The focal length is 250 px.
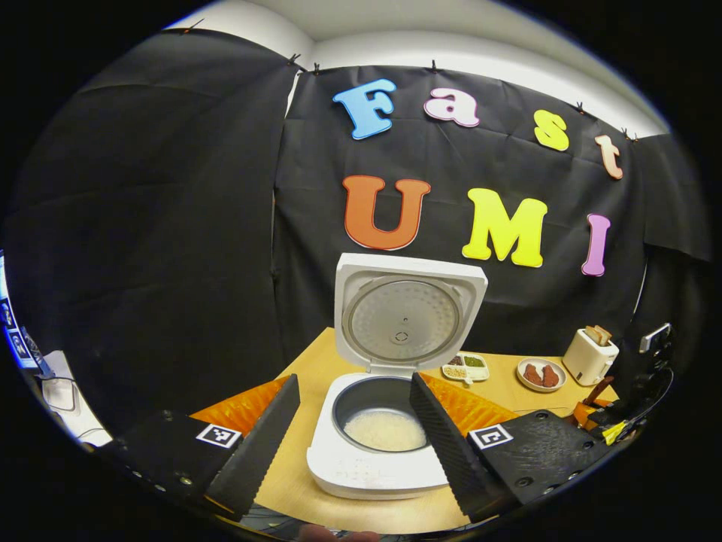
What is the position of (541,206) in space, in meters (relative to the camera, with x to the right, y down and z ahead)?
(0.677, -0.281, 0.683)

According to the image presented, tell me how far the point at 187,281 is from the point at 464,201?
37.93 inches

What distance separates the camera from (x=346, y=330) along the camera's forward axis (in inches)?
14.44

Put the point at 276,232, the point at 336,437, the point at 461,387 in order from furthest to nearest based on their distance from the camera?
1. the point at 276,232
2. the point at 461,387
3. the point at 336,437

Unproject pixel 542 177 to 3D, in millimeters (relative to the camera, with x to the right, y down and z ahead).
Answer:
(696, -418, 659)

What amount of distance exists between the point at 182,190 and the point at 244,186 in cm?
23.2

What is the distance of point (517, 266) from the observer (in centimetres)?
74.9

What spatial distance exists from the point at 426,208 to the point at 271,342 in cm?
87.1

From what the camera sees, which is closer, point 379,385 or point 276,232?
point 379,385

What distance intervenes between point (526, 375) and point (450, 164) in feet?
2.730

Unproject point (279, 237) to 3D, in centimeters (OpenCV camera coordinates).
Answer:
(-31.4, -14.7, 88.0)

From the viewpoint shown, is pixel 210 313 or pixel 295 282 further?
pixel 295 282

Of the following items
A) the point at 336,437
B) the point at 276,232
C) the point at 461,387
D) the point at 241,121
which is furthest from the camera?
the point at 276,232

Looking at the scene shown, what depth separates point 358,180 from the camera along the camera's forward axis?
0.794 m

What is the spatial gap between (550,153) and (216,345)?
1541 millimetres

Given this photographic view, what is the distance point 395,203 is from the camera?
789mm

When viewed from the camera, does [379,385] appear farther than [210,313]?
No

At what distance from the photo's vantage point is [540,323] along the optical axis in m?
0.737

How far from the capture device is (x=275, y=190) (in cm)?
82.4

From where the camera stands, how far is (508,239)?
745mm

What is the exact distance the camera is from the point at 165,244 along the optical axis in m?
0.519

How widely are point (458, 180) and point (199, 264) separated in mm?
922

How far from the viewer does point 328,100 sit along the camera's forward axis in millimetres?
736
